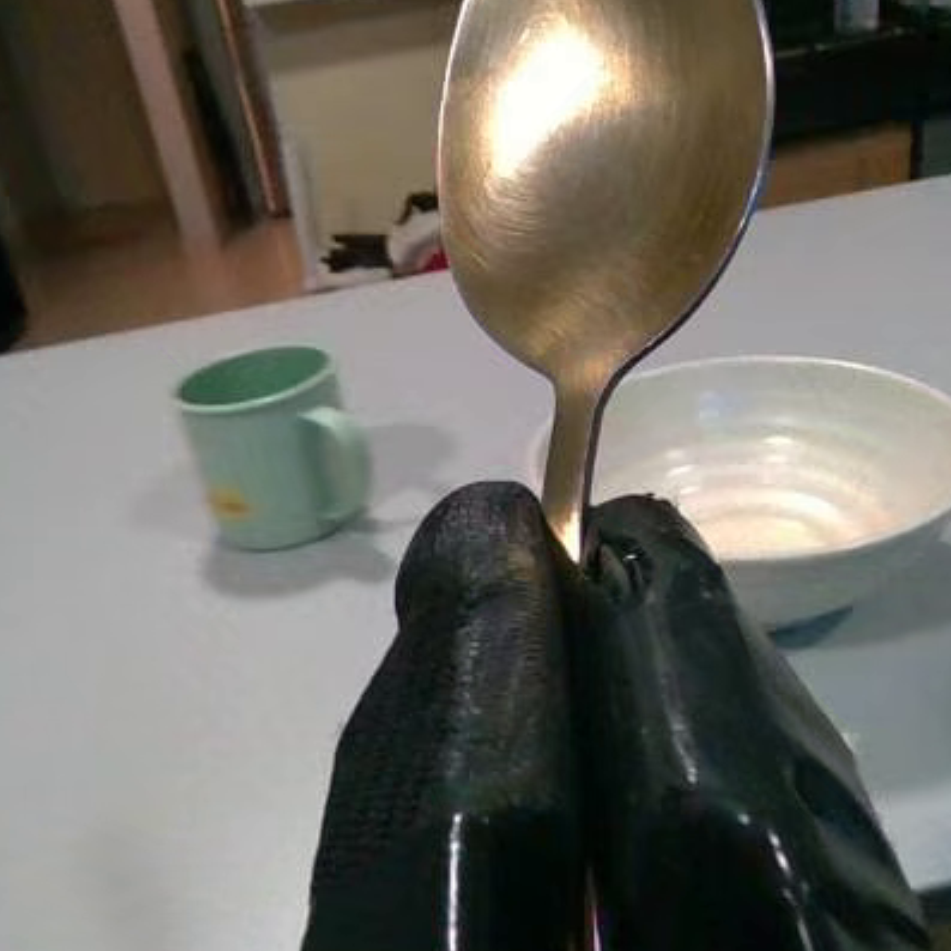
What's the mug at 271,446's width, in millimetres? 74 millimetres.
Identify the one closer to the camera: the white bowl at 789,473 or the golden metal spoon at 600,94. The golden metal spoon.
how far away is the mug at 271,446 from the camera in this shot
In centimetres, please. 44.1 centimetres.
